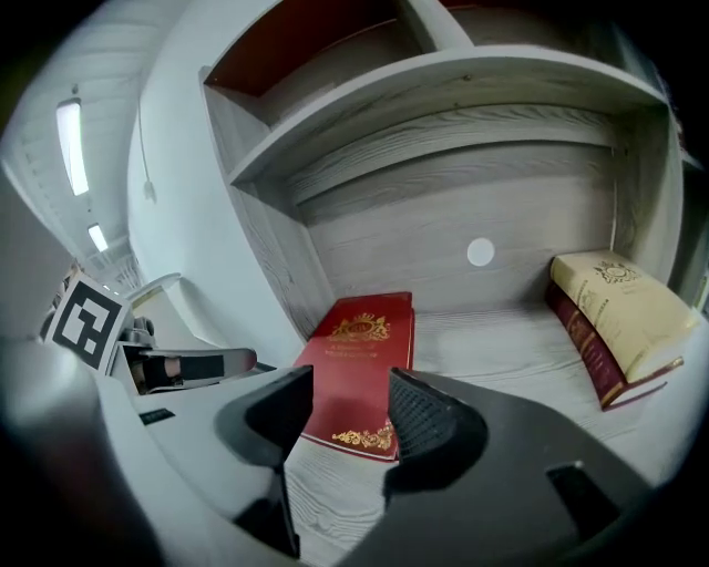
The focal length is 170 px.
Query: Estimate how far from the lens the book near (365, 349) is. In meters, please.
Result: about 0.222 meters
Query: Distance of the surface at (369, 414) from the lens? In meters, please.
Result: about 0.140 meters
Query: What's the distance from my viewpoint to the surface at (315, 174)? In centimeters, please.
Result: about 24.7 centimeters
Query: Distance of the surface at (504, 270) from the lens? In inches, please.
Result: about 9.0 inches
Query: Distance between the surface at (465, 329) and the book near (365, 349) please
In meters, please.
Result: about 0.177 meters
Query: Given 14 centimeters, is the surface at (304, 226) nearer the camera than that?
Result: no
